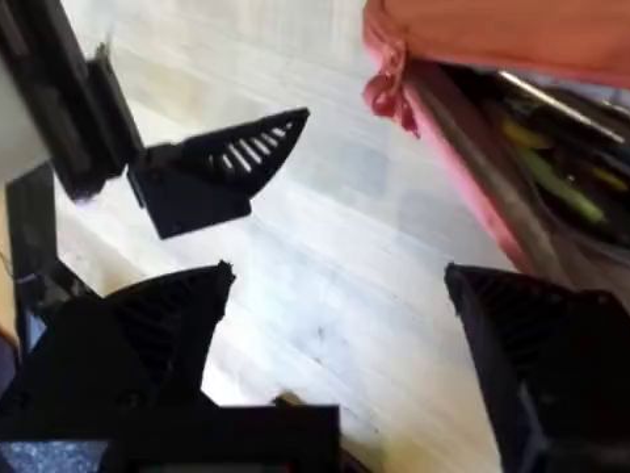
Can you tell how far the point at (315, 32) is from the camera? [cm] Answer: The depth is 32.6 cm.
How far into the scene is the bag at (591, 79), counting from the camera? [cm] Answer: I'd say 16.3 cm.
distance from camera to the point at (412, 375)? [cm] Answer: Approximately 34.2 cm.
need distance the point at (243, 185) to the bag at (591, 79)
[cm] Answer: The distance is about 17.2 cm.
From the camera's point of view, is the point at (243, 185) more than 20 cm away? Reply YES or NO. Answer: YES.
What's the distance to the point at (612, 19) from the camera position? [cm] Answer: Close to 15.7 cm.
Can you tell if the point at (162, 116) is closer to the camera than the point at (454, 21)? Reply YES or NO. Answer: NO.
